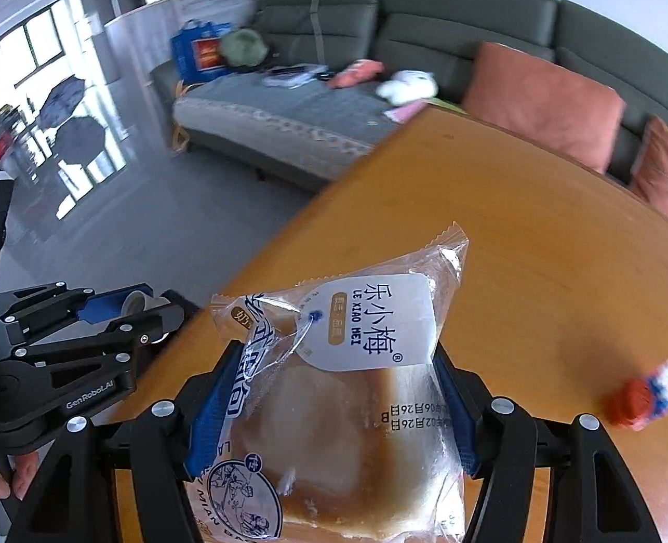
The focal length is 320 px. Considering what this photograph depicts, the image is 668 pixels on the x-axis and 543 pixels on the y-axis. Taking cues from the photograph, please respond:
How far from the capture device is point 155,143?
65.23 inches

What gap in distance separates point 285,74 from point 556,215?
1279mm

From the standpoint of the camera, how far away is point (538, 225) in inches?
11.65

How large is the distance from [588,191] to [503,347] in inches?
11.72

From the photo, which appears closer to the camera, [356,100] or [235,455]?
[235,455]

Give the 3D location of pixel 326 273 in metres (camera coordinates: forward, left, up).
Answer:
(0.273, 0.006, -0.001)

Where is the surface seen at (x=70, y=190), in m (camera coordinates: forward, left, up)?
(1.738, 1.996, 0.595)

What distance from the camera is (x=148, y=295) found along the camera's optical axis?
0.589 ft

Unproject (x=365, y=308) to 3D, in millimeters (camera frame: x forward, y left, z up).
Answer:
(103, -10, -12)

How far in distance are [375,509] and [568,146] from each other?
1114 mm

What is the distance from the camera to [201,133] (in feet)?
4.325

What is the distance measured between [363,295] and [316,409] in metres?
0.041

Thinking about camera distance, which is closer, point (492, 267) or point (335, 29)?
point (492, 267)

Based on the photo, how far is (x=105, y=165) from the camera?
1.857 m

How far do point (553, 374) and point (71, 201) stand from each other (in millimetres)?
2541

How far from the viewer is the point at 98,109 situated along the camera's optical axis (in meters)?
2.770

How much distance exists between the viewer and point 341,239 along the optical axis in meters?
0.295

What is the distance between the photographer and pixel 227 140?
4.005 feet

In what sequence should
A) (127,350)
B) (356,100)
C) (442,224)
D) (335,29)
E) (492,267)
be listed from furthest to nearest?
(335,29) > (356,100) > (442,224) > (492,267) > (127,350)

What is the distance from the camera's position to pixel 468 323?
237 mm

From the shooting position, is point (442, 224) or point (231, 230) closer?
point (442, 224)

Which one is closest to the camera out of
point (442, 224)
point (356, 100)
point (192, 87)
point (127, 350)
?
point (127, 350)

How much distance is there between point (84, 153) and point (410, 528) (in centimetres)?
329.1
